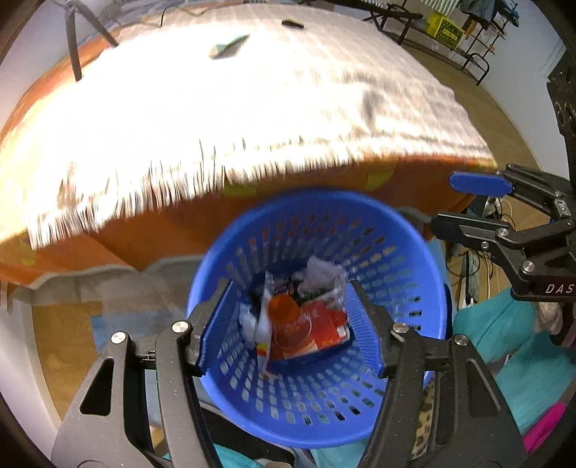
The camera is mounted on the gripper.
I want to know how far the surface at (363,76) is from the surface at (282,213). A rough figure will do.
20 centimeters

Let me know the depth of the surface at (238,153). A rough figure will do.
15 centimeters

How far do you reckon the surface at (457,283) is from the surface at (148,241)? A rough figure will do.
69 centimeters

Depth of the surface at (282,213) from the viewer? A rough figure will do.
21 centimeters

Is the surface at (172,133) nearer than 20 centimeters to the camera or not? Yes or no?
Yes

Can you estimate how far the surface at (172,133) is from the surface at (165,372)? A rough figure will do.
16 centimeters

Which object, the surface at (363,76) or the surface at (165,372), has more distance to the camera?
The surface at (363,76)

i need the depth for the surface at (457,283)
A rough figure will do.
47 centimeters

